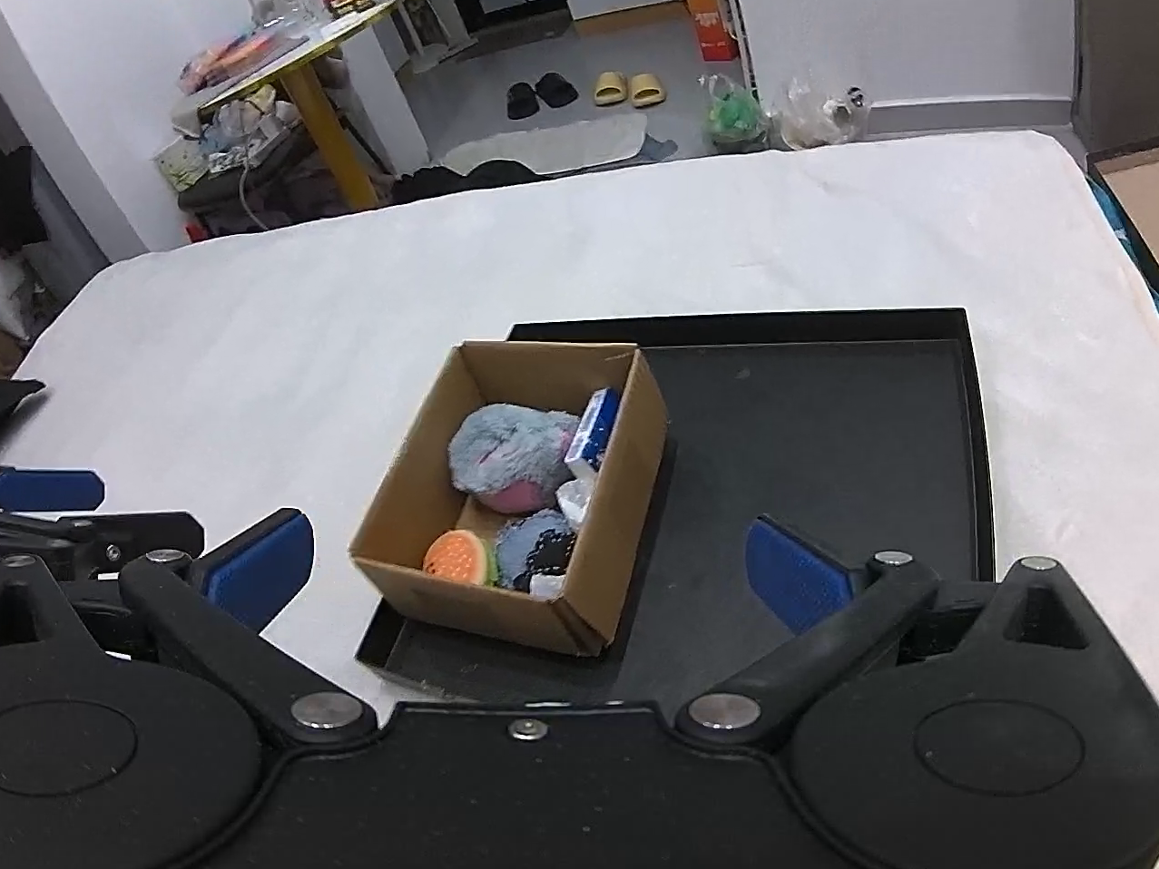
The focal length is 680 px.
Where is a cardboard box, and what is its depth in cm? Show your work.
Location: (416, 505)
Opposite edges: (400, 451), (646, 513)
Size in the image = √((646 - 400)² + (513 - 451)²) = 254 px
Real size ≈ 17.8 cm
Distance = focal length × real size / size in the image = 680 × 17.8 / 254 = 47.7 cm
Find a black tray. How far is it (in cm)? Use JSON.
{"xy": [834, 424], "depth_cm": 47.1}
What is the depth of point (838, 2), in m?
1.326
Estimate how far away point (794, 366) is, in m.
0.524
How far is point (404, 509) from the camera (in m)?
0.464
